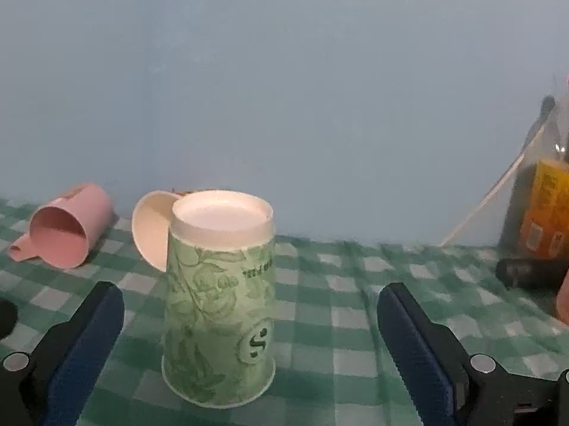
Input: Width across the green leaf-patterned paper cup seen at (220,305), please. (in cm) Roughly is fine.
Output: Just about 7cm.
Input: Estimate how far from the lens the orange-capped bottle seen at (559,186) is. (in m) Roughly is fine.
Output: I'd estimate 0.34m.
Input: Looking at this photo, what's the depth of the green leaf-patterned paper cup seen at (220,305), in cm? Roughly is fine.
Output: Looks like 19cm.
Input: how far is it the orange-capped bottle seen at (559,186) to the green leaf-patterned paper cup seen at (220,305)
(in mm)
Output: Best guess: 432mm.
